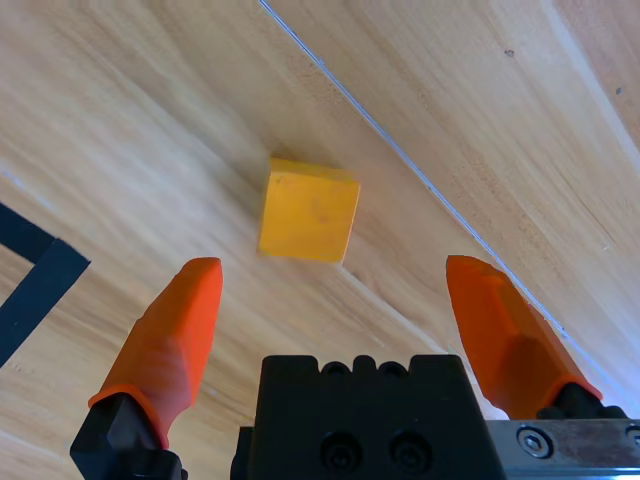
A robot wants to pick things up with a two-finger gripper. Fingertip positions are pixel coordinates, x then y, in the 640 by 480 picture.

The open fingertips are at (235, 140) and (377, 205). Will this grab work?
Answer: Yes

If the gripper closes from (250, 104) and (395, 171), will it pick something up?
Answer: No

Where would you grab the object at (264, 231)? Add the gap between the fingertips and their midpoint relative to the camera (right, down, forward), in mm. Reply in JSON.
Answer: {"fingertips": [[239, 193], [361, 210]], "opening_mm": 63, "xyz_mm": [-9, -24, 200]}

